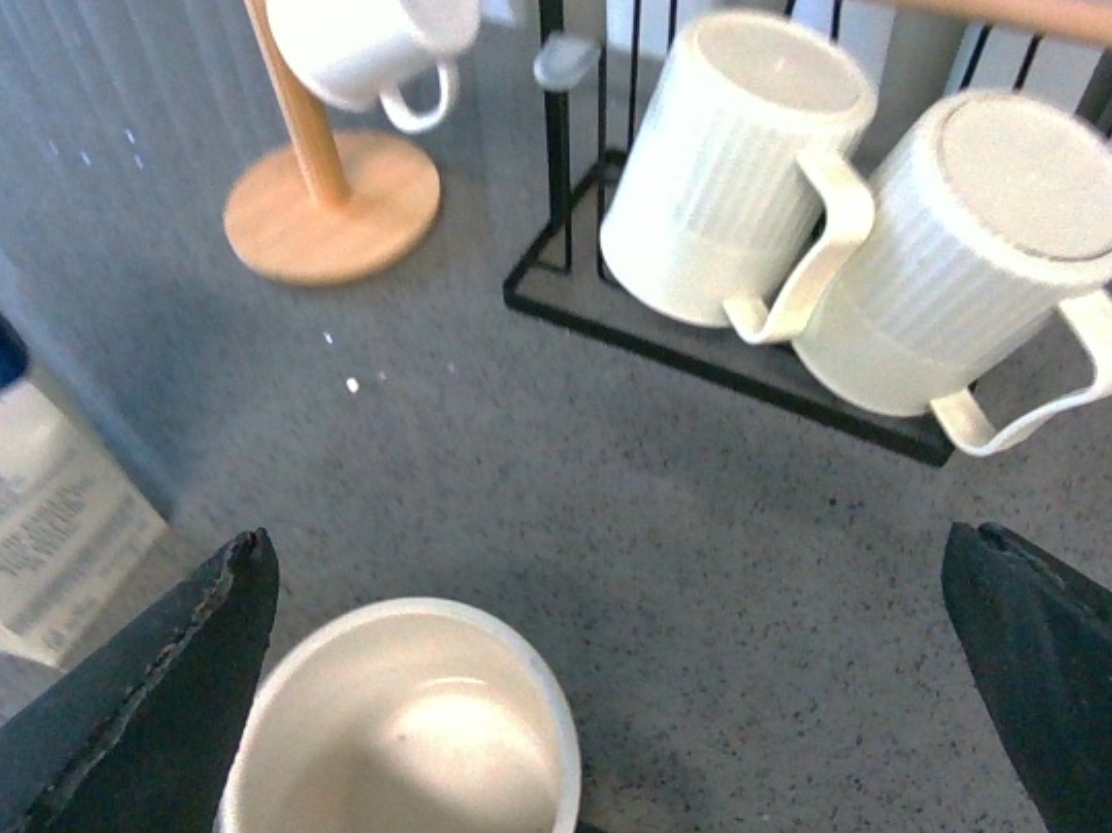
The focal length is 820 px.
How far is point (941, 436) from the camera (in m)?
0.354
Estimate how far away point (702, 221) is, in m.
0.301
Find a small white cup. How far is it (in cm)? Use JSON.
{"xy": [760, 106], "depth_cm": 26.8}
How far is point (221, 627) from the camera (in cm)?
8.5
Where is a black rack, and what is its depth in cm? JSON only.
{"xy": [564, 285], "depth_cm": 44.1}
